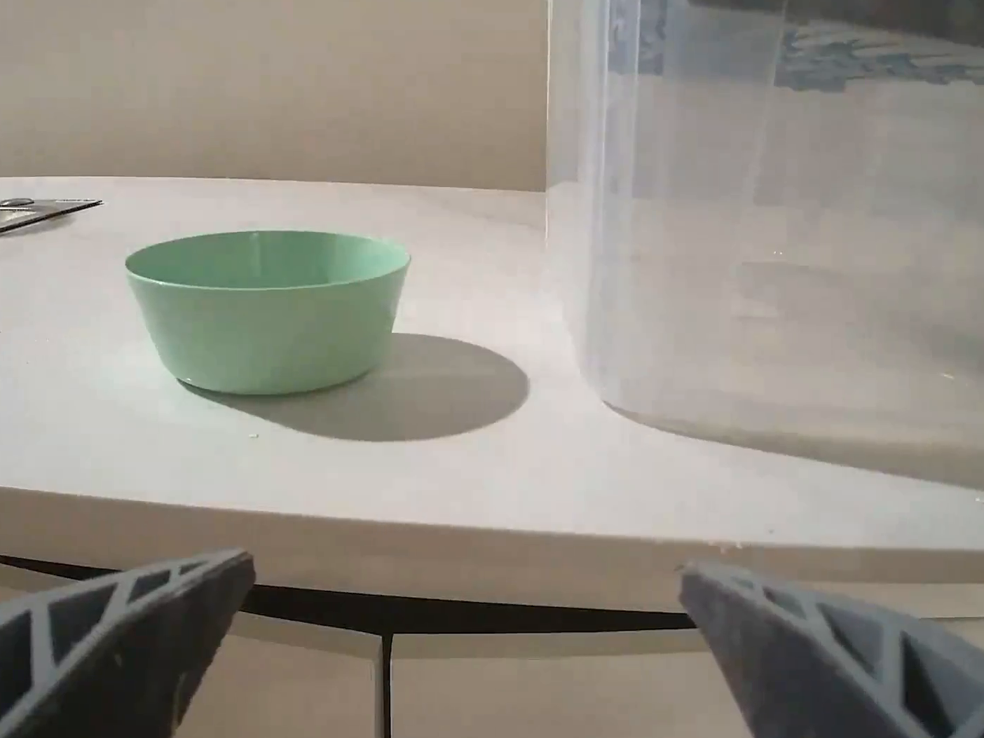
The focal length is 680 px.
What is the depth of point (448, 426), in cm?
24.8
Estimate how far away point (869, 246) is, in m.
0.216
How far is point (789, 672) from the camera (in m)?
0.082
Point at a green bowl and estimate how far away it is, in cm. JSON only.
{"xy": [244, 312], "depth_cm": 23.7}
